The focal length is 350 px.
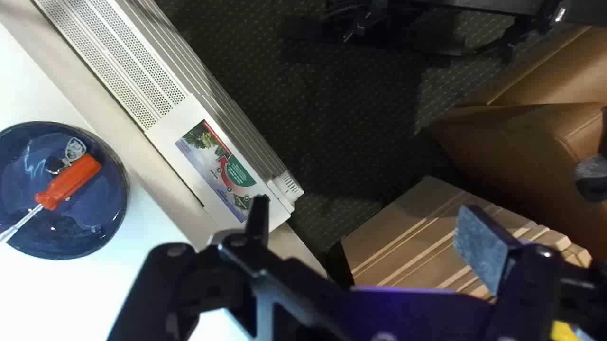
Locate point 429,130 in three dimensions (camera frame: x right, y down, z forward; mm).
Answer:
(447, -148, 1246)

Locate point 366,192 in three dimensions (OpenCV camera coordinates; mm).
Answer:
(234, 75, 1321)

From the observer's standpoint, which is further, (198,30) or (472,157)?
(198,30)

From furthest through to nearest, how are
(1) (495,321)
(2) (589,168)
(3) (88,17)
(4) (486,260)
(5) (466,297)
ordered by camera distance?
(3) (88,17) > (2) (589,168) > (4) (486,260) > (5) (466,297) > (1) (495,321)

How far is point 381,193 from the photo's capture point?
132.1cm

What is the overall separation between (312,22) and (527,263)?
1.235m

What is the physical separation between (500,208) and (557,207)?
120 mm

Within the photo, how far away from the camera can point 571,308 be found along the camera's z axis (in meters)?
0.115

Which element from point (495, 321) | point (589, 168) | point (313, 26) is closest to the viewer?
point (495, 321)

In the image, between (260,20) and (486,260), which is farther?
(260,20)

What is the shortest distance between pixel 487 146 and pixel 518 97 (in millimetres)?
130

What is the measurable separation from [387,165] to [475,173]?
312 millimetres

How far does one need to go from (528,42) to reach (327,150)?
0.802m

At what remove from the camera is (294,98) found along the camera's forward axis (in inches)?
49.85

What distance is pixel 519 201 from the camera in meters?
0.922

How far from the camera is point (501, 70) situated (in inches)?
48.92

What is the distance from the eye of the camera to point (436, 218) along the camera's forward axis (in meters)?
0.935

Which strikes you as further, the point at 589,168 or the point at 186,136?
the point at 186,136

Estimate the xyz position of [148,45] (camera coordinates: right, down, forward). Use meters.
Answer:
(-0.336, -0.275, 0.751)

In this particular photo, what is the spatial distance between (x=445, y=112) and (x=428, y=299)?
1262 millimetres

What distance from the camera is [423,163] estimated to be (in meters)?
1.299

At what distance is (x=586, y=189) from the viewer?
1.846 ft

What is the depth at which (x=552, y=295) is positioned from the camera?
0.294 feet
